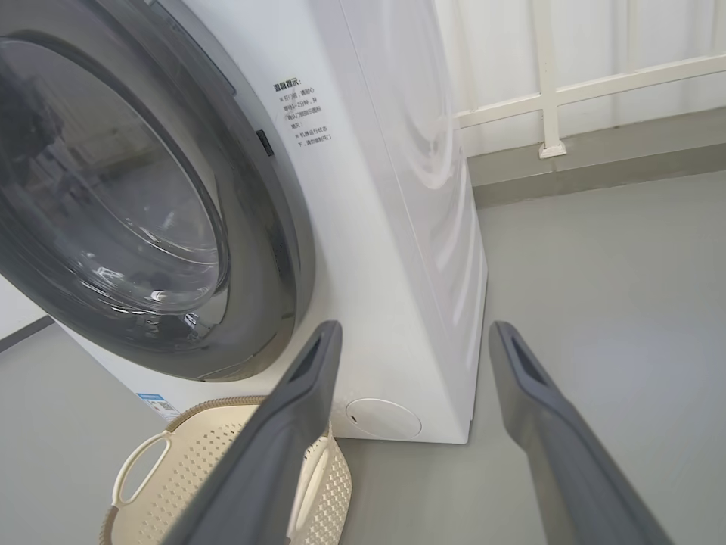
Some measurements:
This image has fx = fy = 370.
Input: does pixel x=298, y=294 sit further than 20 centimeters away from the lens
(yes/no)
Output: Yes.
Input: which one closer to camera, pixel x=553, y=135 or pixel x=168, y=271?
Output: Pixel x=168, y=271.
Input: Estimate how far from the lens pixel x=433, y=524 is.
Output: 44.0 centimeters.
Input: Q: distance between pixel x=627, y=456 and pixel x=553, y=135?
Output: 83.1 centimeters.
